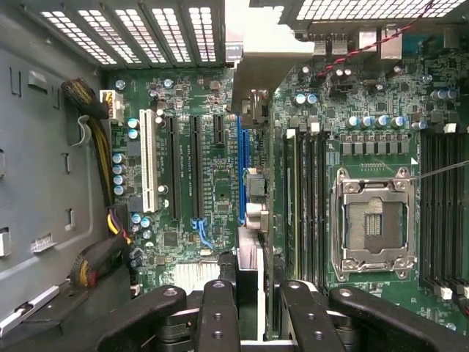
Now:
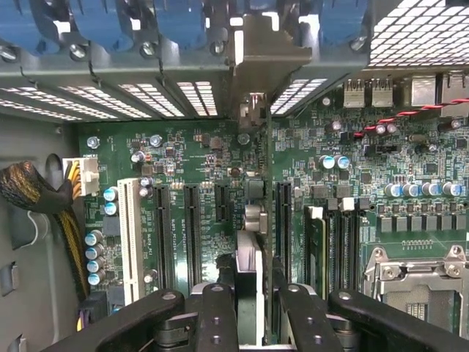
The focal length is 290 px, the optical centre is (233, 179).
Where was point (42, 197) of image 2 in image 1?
[93, 101]
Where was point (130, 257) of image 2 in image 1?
[147, 171]
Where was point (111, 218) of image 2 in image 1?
[133, 143]
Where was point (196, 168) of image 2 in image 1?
[199, 105]
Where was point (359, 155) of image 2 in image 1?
[325, 96]
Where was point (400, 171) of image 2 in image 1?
[357, 109]
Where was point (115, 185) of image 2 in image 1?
[136, 117]
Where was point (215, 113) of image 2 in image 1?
[214, 56]
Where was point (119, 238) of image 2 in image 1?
[138, 159]
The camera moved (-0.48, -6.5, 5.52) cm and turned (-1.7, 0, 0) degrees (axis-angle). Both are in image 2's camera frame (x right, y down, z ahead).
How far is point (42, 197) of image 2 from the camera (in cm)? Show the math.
Same point in image 1: (93, 101)
Lens distortion: small
Corrected for the turn = (93, 101) rotated by (1.7, 0, 0) degrees = (92, 92)
Disparity in y = 92 - 197 = -105 px
Pixels from centre = 92 - 179 = -87 px
Depth = (focal length · move down - pixels from centre · move ahead) / disparity = (290 · (-6.5) - (-87) · 5.52) / (-105) = (-1885 - (-480.24)) / (-105) = -1404.76 / (-105) = 13.4 cm
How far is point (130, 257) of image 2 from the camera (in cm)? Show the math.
Same point in image 1: (147, 171)
Lens distortion: small
Corrected for the turn = (147, 171) rotated by (1.7, 0, 0) degrees = (147, 162)
Disparity in y = 162 - 257 = -95 px
Pixels from centre = 162 - 179 = -17 px
Depth = (focal length · move down - pixels from centre · move ahead) / disparity = (290 · (-6.5) - (-17) · 5.52) / (-95) = (-1885 - (-93.84)) / (-95) = -1791.16 / (-95) = 18.9 cm
